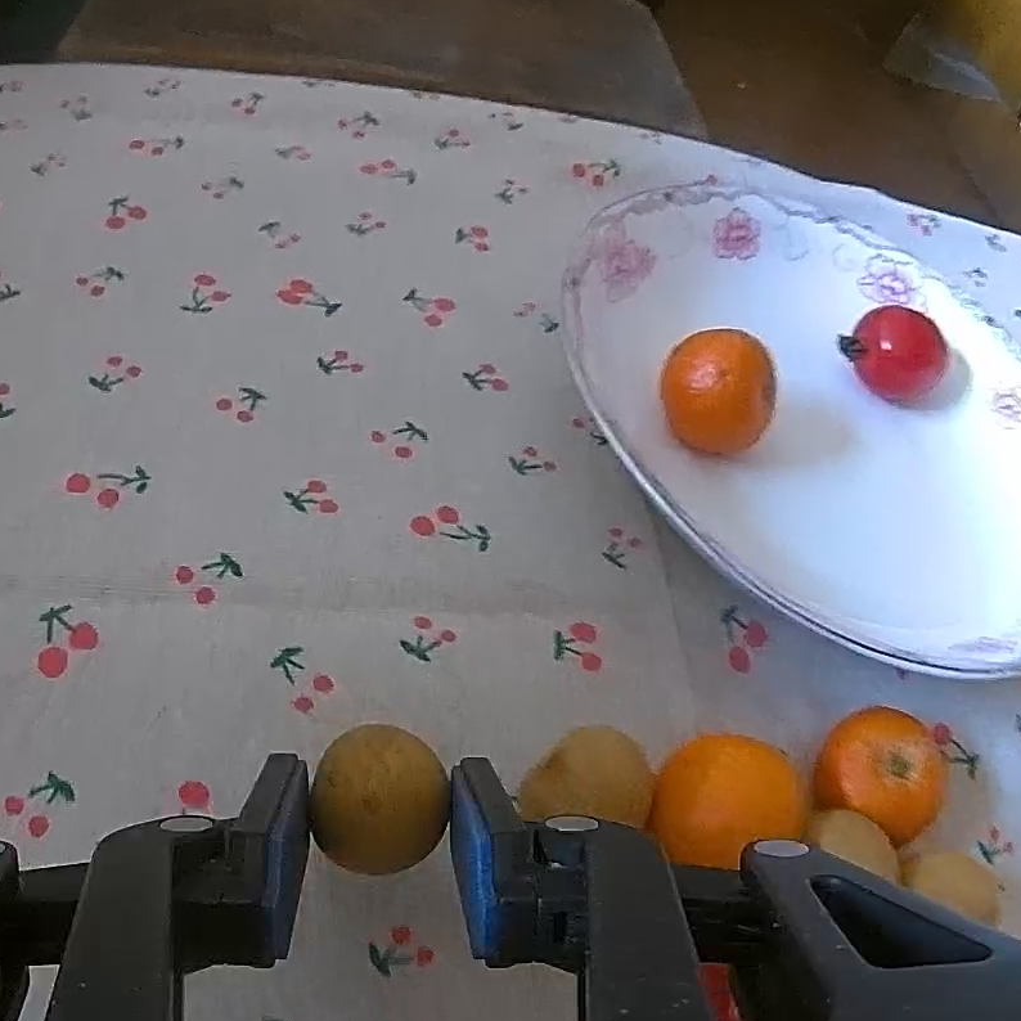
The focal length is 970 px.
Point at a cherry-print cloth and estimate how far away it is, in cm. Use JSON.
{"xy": [148, 436], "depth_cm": 23.3}
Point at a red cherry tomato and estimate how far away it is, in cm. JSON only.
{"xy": [899, 354], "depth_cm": 27.1}
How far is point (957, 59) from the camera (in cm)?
97.0
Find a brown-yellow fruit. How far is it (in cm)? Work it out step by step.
Position in the image: (377, 795)
Edge pixels: (378, 724), (378, 873)
Size in pixels = 873 - 724 = 149 px
Actual size ≈ 2.3 cm
Depth = focal length * actual size / size in pixels = 970 * 2.3 / 149 = 15.0 cm
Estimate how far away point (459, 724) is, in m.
0.20
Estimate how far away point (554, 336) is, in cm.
28.6
